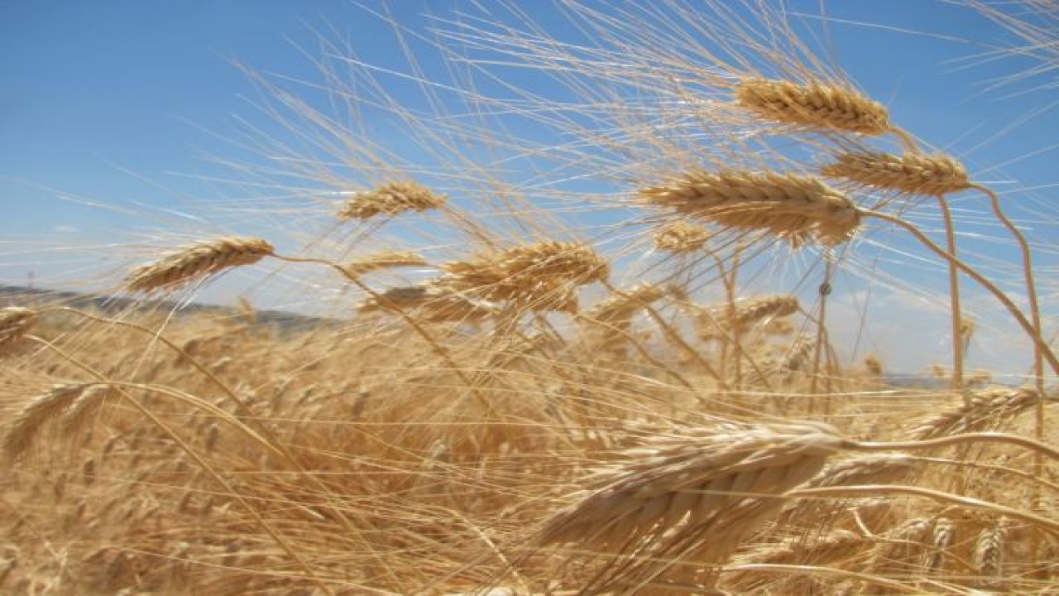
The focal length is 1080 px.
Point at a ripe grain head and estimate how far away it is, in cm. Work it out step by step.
Pixel: (763, 203)
Edge pixels: (639, 189), (860, 218)
Size in the image = √((860 - 639)² + (218 - 189)²) = 223 px
True size ≈ 6.5 cm
Depth = focal length · true size / size in the image = 1080 · 6.5 / 223 = 31.5 cm
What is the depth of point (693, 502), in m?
0.23
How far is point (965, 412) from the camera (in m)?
0.29
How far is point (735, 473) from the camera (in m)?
0.23
